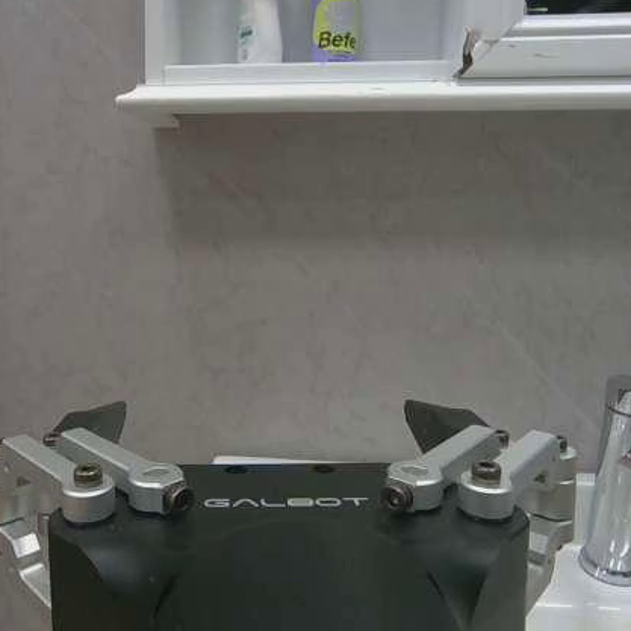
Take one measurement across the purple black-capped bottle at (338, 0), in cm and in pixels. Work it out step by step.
Physical size ≈ 4.2 cm
Endpoints: (312, 0), (357, 0)
Apparent size = 357 - 312 = 45 px
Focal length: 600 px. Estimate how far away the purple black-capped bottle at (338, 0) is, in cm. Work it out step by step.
Distance from the camera = focal length · physical size / apparent size = 600 · 4.2 / 45 = 56.0 cm
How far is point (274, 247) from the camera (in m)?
0.647
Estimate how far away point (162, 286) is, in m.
0.670
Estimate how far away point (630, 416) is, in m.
0.525
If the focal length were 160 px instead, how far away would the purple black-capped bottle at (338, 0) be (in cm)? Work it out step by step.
Distance from the camera = focal length · physical size / apparent size = 160 · 4.2 / 45 = 14.9 cm
